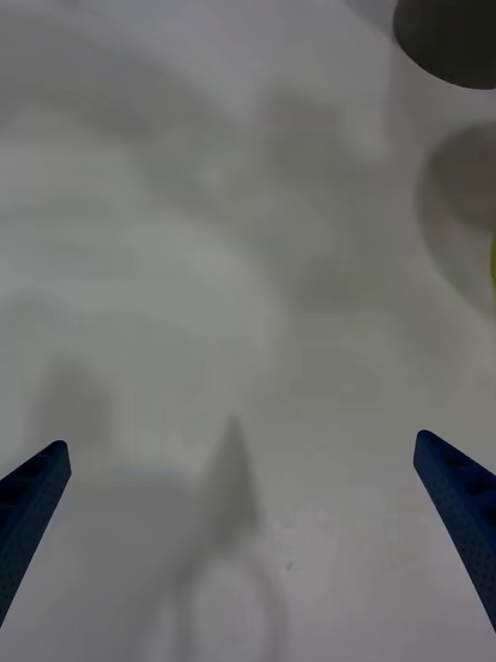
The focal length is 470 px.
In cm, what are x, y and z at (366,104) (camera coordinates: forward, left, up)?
(45.5, -11.6, 22.2)

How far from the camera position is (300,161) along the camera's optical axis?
16.35 inches

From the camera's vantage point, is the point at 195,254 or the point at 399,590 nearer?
the point at 399,590

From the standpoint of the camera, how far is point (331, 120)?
0.440 meters

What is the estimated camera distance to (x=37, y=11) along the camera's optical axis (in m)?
0.437

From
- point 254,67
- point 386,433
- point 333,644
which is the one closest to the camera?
point 333,644

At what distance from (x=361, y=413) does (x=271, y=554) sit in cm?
11.3

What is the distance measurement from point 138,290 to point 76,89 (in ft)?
0.679

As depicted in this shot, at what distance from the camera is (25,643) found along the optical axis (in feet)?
0.864

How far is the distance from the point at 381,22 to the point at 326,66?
108 millimetres

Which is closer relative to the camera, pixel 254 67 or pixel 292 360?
pixel 292 360

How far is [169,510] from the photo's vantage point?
0.979 ft

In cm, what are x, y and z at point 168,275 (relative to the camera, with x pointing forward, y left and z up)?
(35.5, 6.0, 4.2)

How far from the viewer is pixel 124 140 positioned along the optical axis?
394 millimetres

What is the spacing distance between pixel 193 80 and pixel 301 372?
293 mm

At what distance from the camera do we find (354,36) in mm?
492

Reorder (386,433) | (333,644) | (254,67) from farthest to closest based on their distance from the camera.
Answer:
(254,67)
(386,433)
(333,644)

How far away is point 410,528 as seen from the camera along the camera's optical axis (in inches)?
12.60

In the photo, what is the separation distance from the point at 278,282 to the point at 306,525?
0.174 metres

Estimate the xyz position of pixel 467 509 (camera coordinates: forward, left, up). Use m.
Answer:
(0.116, -0.053, -0.043)

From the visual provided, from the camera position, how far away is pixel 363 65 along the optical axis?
477 millimetres

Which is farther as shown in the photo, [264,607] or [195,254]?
[195,254]

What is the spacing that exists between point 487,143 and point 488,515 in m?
0.456
